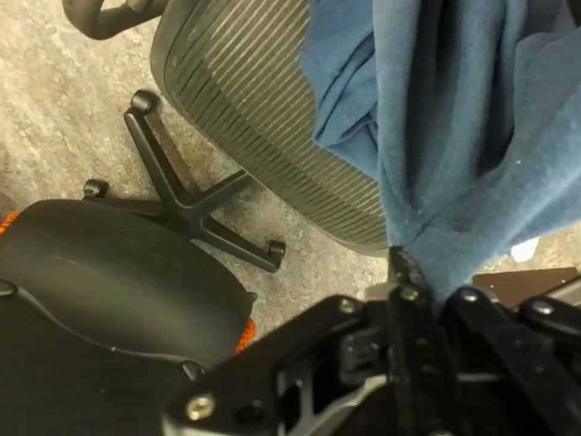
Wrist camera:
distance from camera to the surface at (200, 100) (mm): 667
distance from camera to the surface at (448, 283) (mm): 132
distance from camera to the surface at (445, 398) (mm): 77
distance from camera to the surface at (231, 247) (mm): 1285
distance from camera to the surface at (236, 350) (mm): 804
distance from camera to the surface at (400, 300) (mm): 124
